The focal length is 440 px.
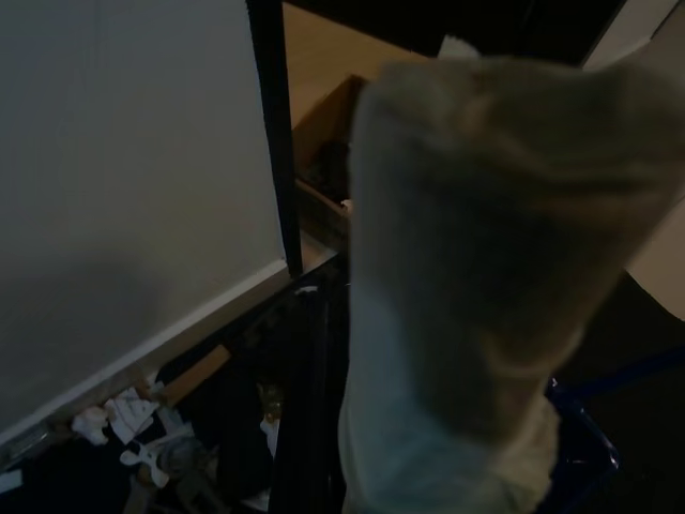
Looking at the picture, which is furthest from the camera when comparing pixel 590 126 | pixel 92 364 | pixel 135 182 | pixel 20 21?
pixel 92 364

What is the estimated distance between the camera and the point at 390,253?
7.0 cm

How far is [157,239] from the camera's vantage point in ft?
1.793

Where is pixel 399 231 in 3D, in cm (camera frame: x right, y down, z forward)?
(0.9, -0.4, 6.8)

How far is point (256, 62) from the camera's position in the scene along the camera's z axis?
42.8 centimetres

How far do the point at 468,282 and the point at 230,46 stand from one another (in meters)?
0.405

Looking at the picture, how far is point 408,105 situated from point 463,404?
0.048 meters

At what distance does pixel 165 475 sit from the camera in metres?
0.718

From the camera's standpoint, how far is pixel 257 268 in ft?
2.575

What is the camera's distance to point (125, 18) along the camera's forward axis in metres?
0.323

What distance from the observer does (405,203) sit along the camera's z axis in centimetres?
6.6

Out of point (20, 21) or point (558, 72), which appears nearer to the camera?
point (558, 72)

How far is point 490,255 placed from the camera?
63 mm

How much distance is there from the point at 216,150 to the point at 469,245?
473mm

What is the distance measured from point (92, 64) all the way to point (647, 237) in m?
0.386

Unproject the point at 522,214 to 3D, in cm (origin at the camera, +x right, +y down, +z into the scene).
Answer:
(2.5, -0.6, 6.1)

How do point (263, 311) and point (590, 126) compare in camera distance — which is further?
point (263, 311)
